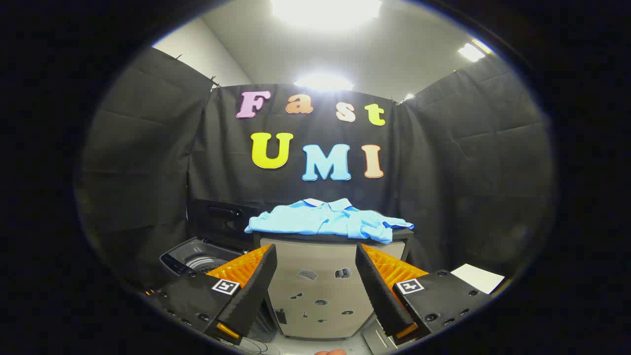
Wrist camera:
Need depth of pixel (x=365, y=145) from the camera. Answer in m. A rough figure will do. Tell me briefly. Along the camera's viewing axis, pixel (x=365, y=145) is 1.2 m out.
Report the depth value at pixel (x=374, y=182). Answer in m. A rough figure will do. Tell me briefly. In camera coordinates, pixel (x=374, y=182) has a depth of 1.2 m.
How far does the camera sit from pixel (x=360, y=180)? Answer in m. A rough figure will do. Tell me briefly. The depth of pixel (x=360, y=180) is 1.2 m.
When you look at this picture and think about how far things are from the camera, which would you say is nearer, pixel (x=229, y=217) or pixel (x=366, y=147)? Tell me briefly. Weighing pixel (x=229, y=217) against pixel (x=366, y=147) for camera distance, the nearer is pixel (x=229, y=217).
